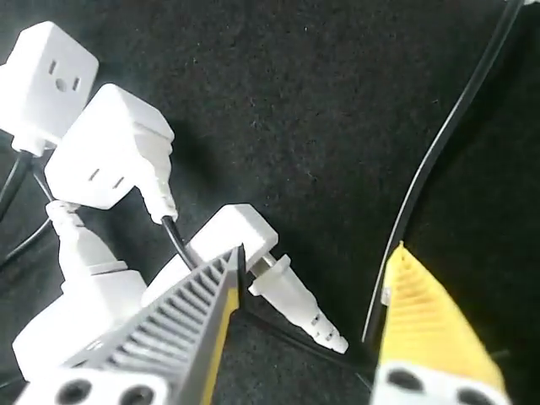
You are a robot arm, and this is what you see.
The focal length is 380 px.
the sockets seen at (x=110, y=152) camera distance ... 148 mm
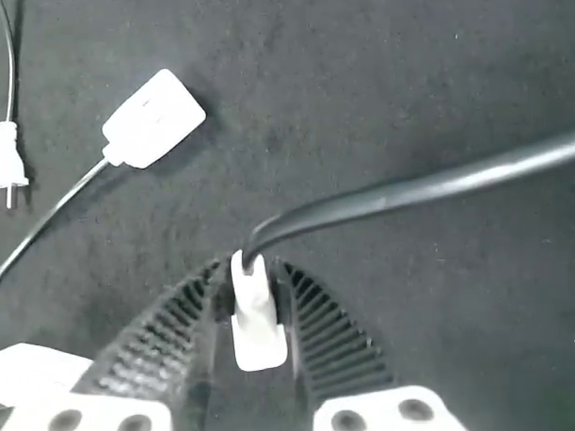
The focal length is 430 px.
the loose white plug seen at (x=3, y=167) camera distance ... 238 mm
